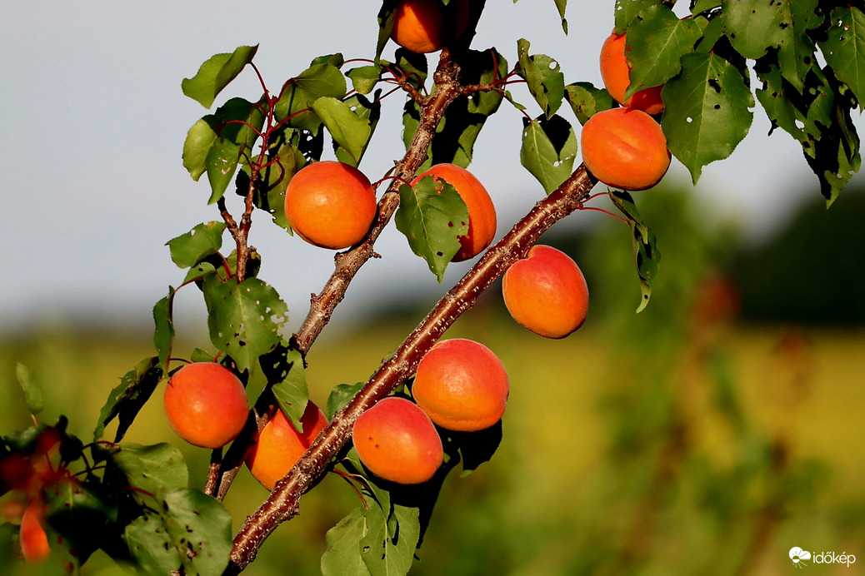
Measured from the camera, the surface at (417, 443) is 53cm away.
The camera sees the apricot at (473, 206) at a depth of 57cm.
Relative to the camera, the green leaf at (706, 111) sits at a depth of 53cm.
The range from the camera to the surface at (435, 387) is 54cm.
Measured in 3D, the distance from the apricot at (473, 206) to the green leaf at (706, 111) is 12cm.
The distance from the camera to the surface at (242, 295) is 53cm.
